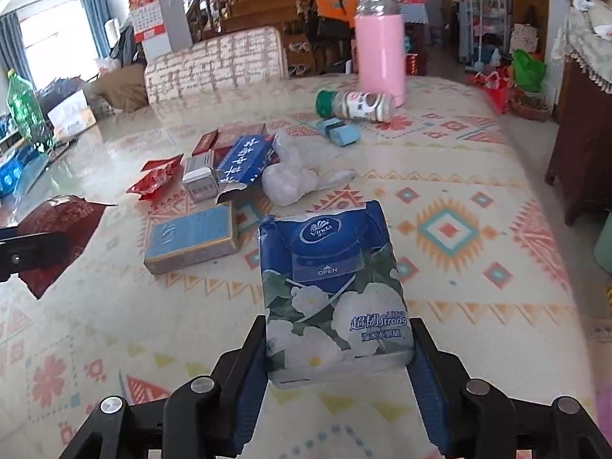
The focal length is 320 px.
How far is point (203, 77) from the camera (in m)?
0.657
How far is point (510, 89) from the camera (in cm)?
216.3
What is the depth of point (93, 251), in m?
0.283
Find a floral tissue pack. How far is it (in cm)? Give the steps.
Pixel: (335, 308)
Edges: (264, 303), (400, 284)
Span in pixels = sqrt((400 - 264)**2 + (303 - 284)**2) = 137 px
True span ~ 4.9 cm
Depth = focal length * true span / span in pixels = 320 * 4.9 / 137 = 11.4 cm
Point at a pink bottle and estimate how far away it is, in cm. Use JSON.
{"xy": [379, 24], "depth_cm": 34.9}
